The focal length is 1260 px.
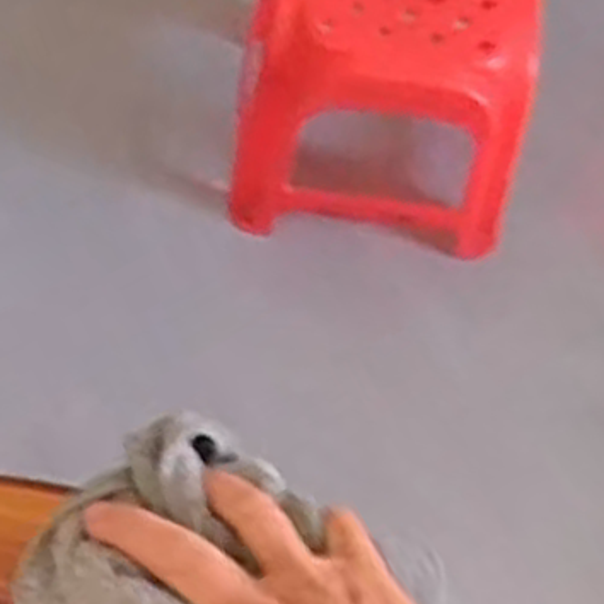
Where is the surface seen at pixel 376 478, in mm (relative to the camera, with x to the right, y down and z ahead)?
(74, 177, 1256)

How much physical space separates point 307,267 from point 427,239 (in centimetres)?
12.8

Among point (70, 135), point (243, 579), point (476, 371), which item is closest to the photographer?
point (243, 579)

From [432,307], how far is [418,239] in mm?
81

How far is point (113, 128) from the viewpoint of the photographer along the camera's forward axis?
4.618 ft

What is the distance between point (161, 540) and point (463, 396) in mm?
839

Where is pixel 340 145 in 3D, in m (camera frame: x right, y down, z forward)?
(0.039, -0.160, 1.300)

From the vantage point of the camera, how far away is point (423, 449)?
4.066 feet

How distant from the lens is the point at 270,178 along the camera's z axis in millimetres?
1281

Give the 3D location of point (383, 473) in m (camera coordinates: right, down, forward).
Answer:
(0.081, 0.172, 1.254)

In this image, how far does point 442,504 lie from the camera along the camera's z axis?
1.225 m

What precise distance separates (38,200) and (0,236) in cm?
5.8

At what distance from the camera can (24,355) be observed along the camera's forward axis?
136.2 centimetres

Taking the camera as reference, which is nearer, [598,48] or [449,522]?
[449,522]

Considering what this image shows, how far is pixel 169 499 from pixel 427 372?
32.27 inches

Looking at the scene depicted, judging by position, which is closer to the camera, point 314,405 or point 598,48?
point 314,405

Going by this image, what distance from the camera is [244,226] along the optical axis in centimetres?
132.8

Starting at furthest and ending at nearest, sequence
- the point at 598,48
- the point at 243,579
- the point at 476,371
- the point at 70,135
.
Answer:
1. the point at 598,48
2. the point at 70,135
3. the point at 476,371
4. the point at 243,579

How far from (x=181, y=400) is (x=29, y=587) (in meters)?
0.852

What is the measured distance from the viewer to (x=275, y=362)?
130.5 centimetres

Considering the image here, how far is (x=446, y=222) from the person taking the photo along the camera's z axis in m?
1.307

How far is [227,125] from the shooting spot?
1366 millimetres

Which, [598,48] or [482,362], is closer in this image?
[482,362]
